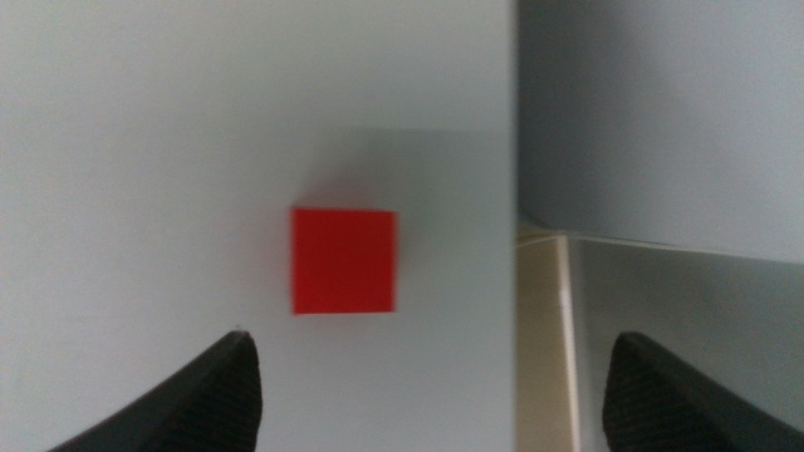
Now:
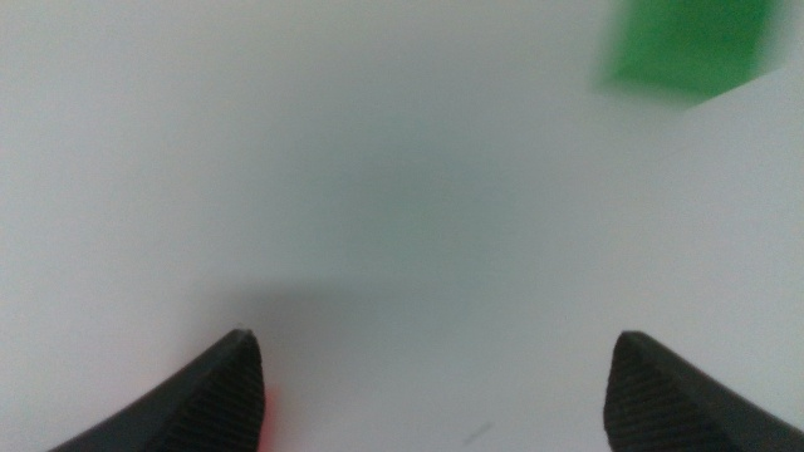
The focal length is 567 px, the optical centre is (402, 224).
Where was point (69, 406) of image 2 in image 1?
out of view
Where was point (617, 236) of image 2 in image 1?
out of view
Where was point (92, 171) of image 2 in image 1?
out of view
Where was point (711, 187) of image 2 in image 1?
out of view
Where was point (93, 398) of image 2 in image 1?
out of view
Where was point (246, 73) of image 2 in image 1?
out of view
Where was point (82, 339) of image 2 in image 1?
out of view
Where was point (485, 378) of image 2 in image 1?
out of view
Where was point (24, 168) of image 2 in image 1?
out of view
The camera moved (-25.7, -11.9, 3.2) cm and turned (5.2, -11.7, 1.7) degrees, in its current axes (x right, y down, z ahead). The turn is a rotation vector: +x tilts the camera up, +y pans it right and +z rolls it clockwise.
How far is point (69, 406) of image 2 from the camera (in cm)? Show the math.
Match in image 1: out of view, so can't triangulate
Estimated depth ≈ 26.4 cm
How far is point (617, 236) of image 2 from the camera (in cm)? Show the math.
Match in image 1: out of view, so can't triangulate
Estimated depth ≈ 28.1 cm
